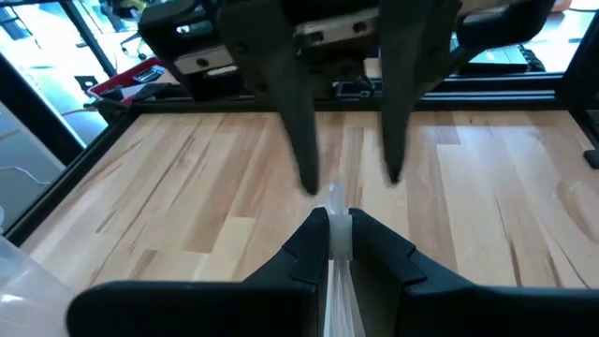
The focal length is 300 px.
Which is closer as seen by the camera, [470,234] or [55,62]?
[470,234]

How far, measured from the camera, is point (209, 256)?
1.134 ft

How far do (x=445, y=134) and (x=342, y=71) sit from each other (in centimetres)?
32.6

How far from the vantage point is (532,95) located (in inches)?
17.45

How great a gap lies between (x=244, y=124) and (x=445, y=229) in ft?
1.145

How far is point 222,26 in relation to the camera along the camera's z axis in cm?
12.6

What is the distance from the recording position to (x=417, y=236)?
327 mm

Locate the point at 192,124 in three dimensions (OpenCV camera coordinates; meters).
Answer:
(-0.197, -0.085, 0.541)

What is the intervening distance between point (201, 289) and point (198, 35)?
0.496 feet

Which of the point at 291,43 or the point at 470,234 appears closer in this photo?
the point at 291,43

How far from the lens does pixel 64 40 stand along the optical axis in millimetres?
3239

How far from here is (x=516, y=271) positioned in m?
0.286

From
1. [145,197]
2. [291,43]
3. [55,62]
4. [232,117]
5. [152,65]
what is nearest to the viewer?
[291,43]

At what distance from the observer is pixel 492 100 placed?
44.8 centimetres

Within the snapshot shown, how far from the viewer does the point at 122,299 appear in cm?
3.5

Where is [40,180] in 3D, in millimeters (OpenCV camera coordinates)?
(-1607, 53, 1836)

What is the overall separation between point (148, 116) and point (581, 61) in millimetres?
690

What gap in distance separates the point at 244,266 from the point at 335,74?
0.242m

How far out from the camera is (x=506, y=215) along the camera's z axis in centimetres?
32.8

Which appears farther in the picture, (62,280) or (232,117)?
(232,117)

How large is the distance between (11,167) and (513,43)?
2.736 meters

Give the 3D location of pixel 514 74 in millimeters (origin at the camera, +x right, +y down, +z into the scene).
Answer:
(340, -156, 479)

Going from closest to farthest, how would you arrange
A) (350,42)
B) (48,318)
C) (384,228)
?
1. (384,228)
2. (350,42)
3. (48,318)
